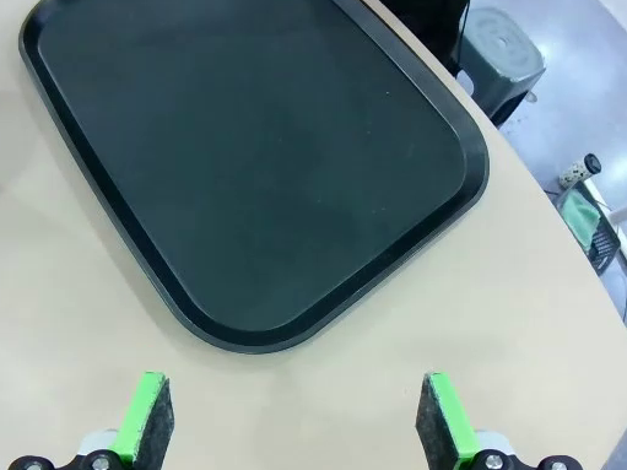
Of pixel [617, 114] and pixel [572, 448], the lower depth value goes to pixel [572, 448].
Of pixel [452, 184] and pixel [454, 374], the one nearer the lens is pixel [454, 374].
The camera is separated from pixel [416, 15] by 47.6cm.
The picture puts pixel [480, 274] at a depth of 30.5cm.
Pixel [296, 171] appears at a camera distance of 29.4cm.
